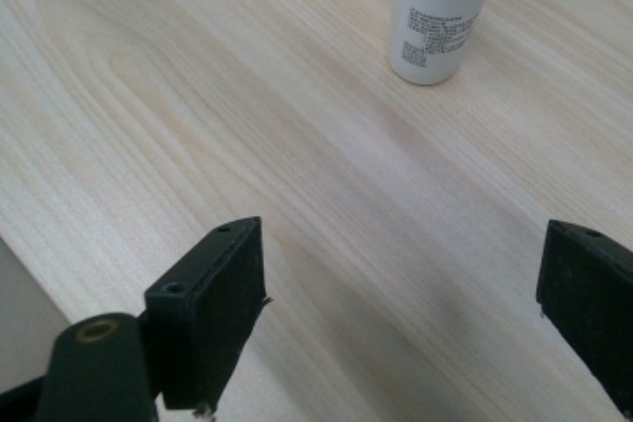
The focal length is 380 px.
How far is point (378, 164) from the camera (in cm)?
14.5
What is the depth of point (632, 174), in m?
0.149
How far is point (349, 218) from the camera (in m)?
0.138
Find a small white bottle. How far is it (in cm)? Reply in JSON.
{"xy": [433, 21], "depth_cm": 12.4}
